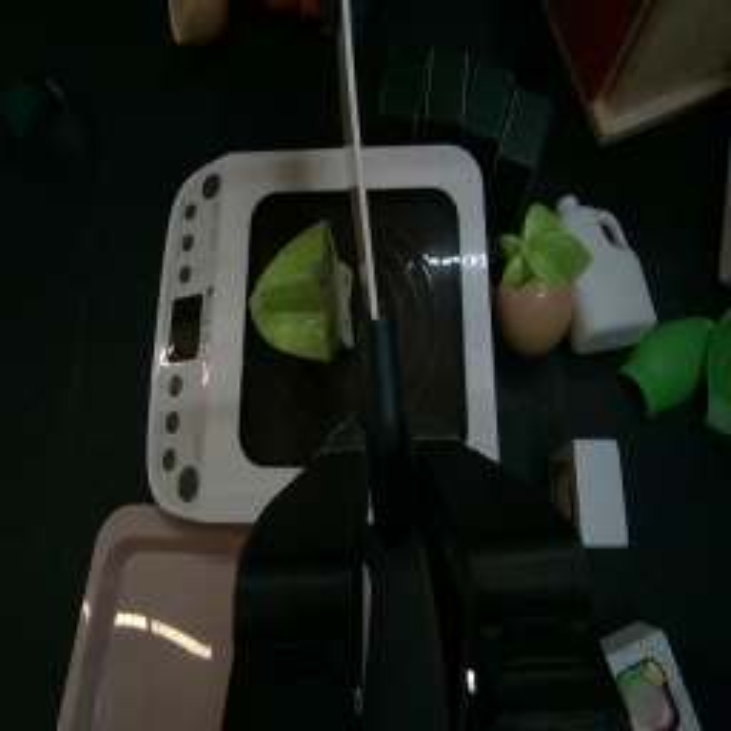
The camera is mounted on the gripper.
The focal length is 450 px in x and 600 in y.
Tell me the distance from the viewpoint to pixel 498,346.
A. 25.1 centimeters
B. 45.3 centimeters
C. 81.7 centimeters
A
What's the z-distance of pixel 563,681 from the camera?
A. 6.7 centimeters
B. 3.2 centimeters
A
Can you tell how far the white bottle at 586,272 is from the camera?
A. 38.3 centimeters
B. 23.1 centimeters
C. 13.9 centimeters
B
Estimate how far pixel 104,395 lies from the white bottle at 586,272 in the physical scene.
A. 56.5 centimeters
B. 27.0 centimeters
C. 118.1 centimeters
B
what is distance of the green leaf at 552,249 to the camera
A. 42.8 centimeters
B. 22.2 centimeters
B
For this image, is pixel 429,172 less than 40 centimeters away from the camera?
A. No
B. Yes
B
